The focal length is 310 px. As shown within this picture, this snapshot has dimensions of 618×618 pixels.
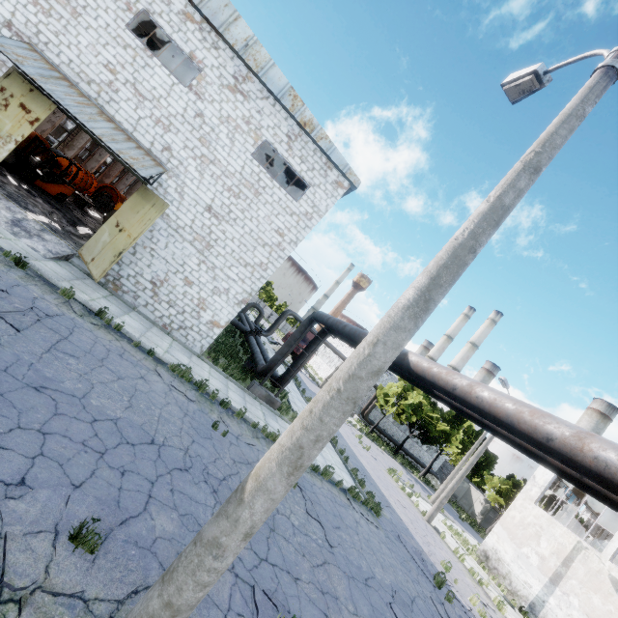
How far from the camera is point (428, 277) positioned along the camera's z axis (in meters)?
3.35

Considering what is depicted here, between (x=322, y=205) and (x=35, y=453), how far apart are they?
13.6m

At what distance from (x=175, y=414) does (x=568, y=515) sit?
29.0 meters

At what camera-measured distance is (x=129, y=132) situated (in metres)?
12.6

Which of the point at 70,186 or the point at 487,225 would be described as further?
the point at 70,186

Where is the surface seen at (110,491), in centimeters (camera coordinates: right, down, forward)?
(-312, 287, 485)

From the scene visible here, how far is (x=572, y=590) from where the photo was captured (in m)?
16.4

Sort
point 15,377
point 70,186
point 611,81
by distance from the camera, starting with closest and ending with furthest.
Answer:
point 611,81 < point 15,377 < point 70,186

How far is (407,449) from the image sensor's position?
150 feet

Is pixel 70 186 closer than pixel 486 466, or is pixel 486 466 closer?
pixel 70 186

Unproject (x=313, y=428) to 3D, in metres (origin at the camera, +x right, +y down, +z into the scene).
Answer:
(0.04, 1.20, 3.12)

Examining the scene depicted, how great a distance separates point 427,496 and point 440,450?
11.4 m

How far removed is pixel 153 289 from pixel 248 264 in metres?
4.30

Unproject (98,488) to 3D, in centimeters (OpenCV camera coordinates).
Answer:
(-324, 276, 476)

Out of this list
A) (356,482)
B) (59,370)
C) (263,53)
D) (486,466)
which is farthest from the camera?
(486,466)

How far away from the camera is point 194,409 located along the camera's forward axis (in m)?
9.34

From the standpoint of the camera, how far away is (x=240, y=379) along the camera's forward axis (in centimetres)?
1588

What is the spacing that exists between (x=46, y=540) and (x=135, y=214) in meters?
11.2

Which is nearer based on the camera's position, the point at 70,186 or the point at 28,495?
the point at 28,495

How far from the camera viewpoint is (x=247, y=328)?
85.3 feet

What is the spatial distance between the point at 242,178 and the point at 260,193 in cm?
99

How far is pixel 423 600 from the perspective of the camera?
977cm

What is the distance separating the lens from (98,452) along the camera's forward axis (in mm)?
5344
